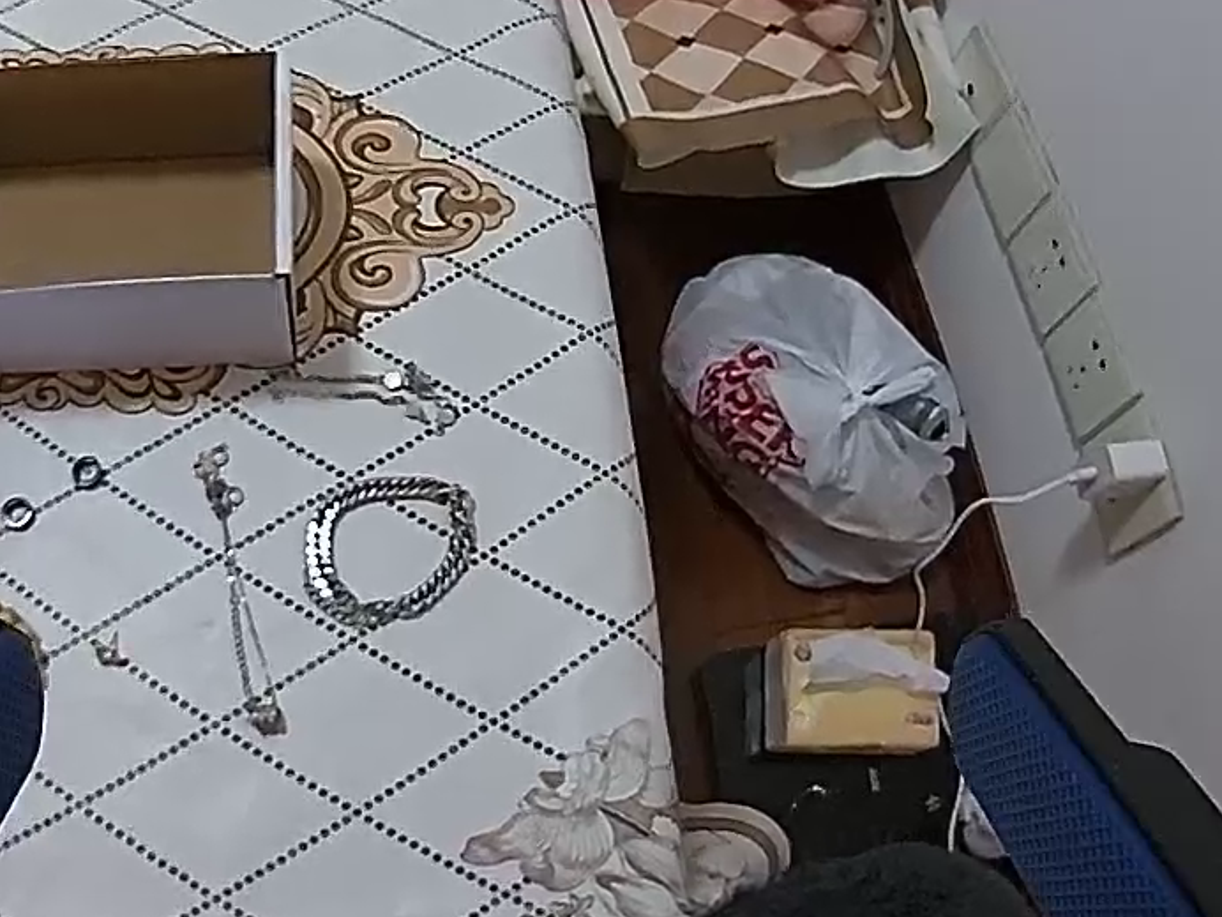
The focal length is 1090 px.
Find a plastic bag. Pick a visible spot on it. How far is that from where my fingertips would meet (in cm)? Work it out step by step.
Where the fingertips would meet: pixel (503, 617), depth ≈ 12.9 cm
Plastic bag: pixel (813, 424), depth ≈ 77.1 cm
Ahead = object depth − fingertip depth = 77.1 − 12.9 = 64.2 cm
Right of the fingertips ≈ 23.2 cm
Down from the fingertips ≈ 4.3 cm
Straight-line distance = √(ahead² + right² + down²) = √(64.2² + 23.2² + 4.3²) = 68.4 cm
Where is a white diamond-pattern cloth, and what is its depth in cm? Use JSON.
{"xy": [468, 177], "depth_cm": 52.7}
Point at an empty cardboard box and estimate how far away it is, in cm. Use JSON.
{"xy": [89, 212], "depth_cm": 49.2}
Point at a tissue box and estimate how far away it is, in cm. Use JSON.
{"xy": [848, 709], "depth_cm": 75.7}
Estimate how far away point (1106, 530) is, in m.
0.70
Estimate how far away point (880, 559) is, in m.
0.85
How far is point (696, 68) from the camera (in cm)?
89.5
